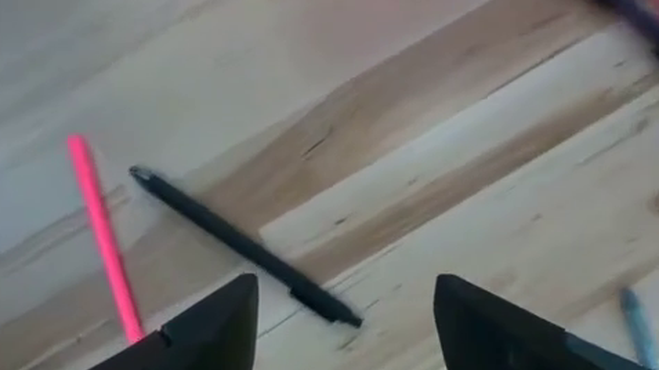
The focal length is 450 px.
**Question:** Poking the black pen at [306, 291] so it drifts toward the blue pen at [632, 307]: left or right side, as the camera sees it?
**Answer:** left

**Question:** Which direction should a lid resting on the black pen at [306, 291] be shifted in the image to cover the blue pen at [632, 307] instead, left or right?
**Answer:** right

